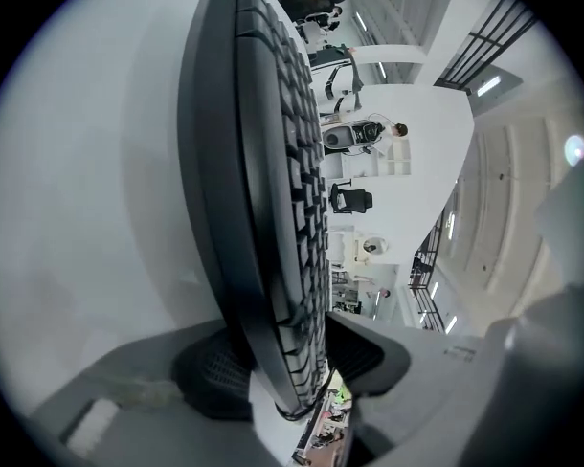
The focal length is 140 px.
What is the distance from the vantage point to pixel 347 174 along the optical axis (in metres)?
2.705

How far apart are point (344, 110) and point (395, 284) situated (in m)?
5.231

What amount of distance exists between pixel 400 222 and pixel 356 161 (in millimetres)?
1572

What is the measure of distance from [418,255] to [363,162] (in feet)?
12.423

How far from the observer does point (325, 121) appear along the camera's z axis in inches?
85.72

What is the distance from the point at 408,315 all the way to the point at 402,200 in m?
3.120

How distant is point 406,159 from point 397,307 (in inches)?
164.43

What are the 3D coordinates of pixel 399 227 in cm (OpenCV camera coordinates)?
(230.6, -15.0, 269.5)

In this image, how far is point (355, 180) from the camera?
2740mm

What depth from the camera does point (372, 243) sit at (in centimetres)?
306.7

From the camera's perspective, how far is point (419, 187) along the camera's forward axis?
226.1cm

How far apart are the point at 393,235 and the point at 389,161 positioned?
5.134ft

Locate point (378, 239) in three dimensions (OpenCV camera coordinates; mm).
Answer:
(1945, 129, 2973)

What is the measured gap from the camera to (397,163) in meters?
2.287

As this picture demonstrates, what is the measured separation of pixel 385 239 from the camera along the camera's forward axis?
2.908 m

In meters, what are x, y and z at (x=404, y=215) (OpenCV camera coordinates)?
(2.340, -0.387, 2.575)

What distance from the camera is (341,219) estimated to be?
316.3cm

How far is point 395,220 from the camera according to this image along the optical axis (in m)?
2.684
